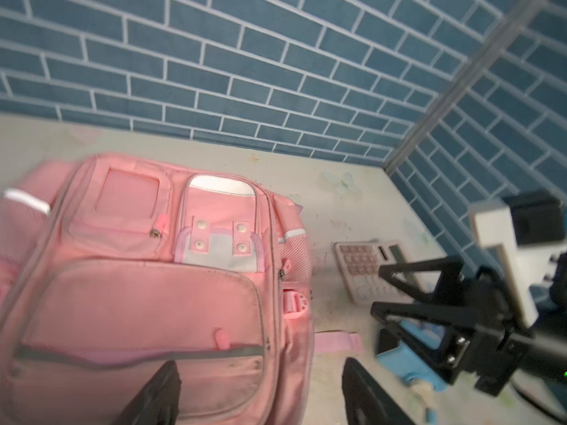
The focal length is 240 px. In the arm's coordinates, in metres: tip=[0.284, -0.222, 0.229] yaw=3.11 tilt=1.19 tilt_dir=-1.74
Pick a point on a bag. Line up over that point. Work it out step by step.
Bag: pixel (141, 263)
Going straight down, the gripper lands at: (197, 412)
Offset right in the image ≈ -0.082 m
Offset up in the image ≈ 0.127 m
Image right, in the arm's axes = (cos(yaw), sin(yaw)) = (cos(3.11), sin(3.11)) = (-1.000, 0.032)
Image up, in the arm's axes = (-sin(yaw), cos(yaw)) = (-0.032, -1.000)
Move = offset right · image right + offset up · image up = -0.082 · (-1.000, 0.032) + 0.127 · (-0.032, -1.000) = (0.078, -0.130) m
Target = tip + move = (0.284, -0.222) + (0.078, -0.130) = (0.362, -0.352) m
Distance to move = √(0.078² + (-0.130)²) = 0.152 m
Lined up already (within 0.02 m)? 0.152 ≥ 0.02, so no
